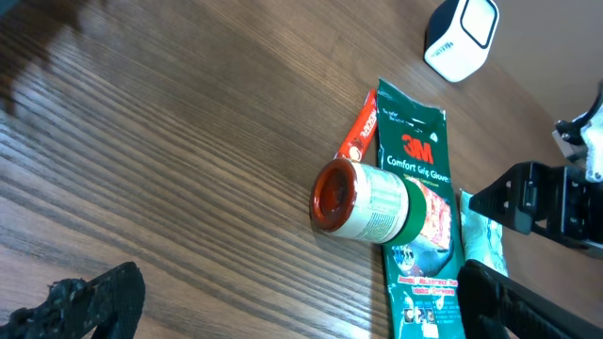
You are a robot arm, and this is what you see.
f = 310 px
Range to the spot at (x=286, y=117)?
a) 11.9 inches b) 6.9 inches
a
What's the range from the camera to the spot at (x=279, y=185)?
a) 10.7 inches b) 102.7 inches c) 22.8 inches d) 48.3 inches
a
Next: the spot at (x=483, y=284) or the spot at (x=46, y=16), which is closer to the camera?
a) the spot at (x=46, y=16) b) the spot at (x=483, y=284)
b
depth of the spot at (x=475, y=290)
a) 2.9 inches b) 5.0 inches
a
